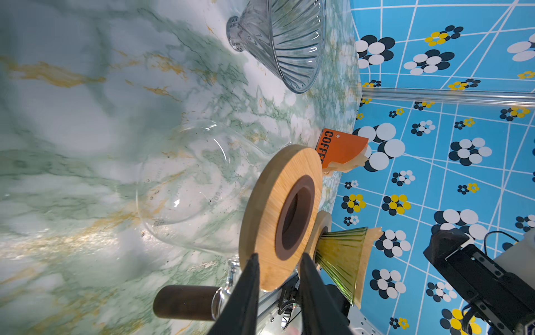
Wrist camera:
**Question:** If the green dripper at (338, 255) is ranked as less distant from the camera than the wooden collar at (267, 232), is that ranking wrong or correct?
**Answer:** wrong

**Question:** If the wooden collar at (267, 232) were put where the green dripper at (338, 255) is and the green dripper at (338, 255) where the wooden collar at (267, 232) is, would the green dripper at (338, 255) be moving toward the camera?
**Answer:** yes

